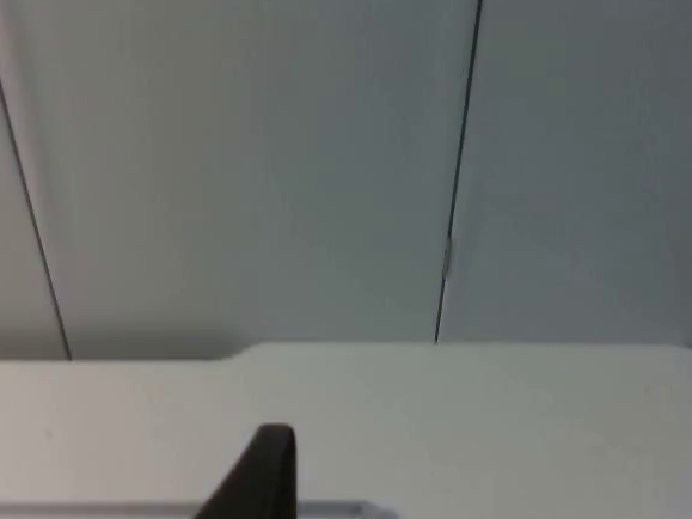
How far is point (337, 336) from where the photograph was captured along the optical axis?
79.4cm

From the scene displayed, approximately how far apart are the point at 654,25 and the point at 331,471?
462 mm

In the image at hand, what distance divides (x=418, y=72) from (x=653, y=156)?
230 mm

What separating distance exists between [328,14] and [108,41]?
0.181 metres

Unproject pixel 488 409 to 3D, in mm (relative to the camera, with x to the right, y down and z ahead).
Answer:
(141, 149, 720)

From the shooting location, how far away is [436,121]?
648 mm

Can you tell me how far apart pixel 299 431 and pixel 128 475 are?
159mm

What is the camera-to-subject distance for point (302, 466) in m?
0.653

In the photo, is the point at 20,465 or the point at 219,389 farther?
the point at 219,389

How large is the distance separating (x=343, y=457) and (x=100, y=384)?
10.37 inches

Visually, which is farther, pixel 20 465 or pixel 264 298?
pixel 264 298

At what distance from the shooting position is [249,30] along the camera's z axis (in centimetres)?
60.1

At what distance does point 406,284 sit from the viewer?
75.2cm

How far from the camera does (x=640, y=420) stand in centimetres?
71.5

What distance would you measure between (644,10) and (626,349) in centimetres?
37.0

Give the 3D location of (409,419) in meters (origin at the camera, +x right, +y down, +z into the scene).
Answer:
(0.062, 0.156, 0.706)

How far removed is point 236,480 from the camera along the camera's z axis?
3.77 inches

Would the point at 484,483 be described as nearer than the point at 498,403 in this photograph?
Yes

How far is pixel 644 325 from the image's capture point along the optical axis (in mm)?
789

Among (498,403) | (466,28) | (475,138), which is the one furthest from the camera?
(498,403)

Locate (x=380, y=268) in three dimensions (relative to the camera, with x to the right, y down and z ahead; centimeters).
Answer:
(3.5, 0.9, 74.1)

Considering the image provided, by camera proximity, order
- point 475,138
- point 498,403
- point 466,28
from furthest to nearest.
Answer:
point 498,403 > point 475,138 > point 466,28

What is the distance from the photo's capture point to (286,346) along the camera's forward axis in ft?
2.605
